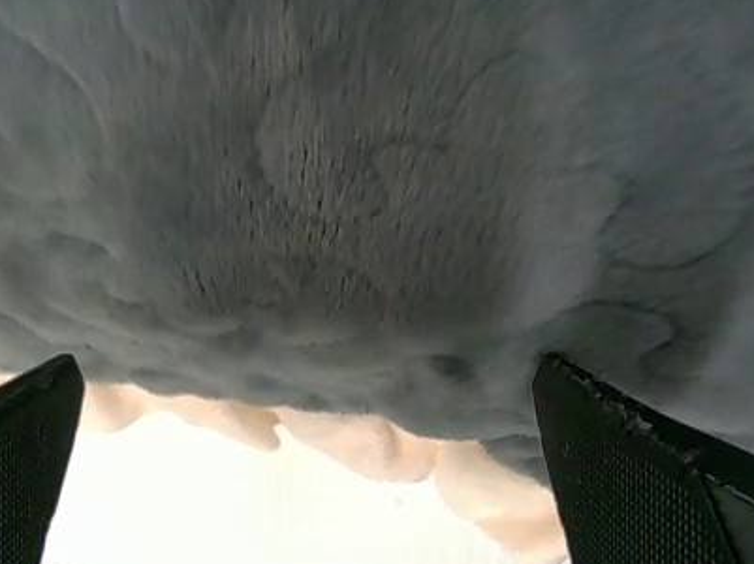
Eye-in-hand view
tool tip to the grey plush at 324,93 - 5.9 cm
